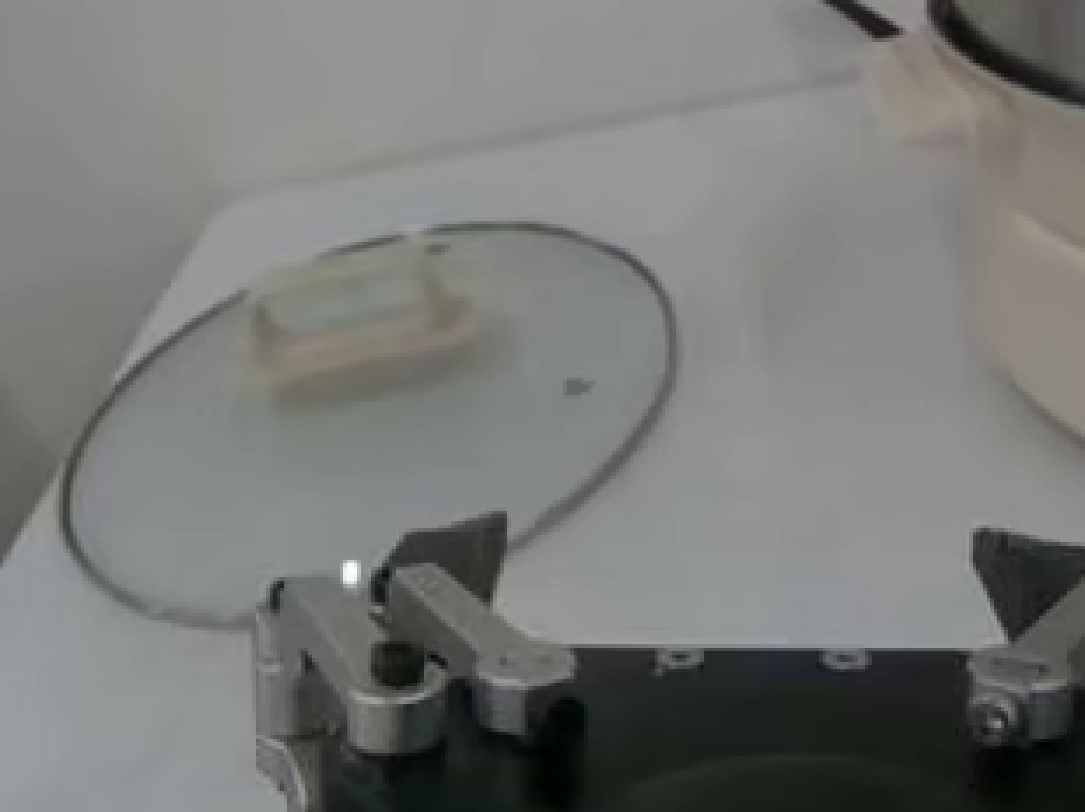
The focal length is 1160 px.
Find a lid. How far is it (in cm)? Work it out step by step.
Location: (421, 386)
Opposite edges: (61, 501), (671, 329)
Size in the image = sqrt((671 - 61)^2 + (501 - 329)^2) = 634 px
Real size: about 27.3 cm
Depth = focal length * real size / size in the image = 1160 * 27.3 / 634 = 49.9 cm
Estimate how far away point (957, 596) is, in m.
0.375
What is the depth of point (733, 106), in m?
0.724
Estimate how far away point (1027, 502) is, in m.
0.405
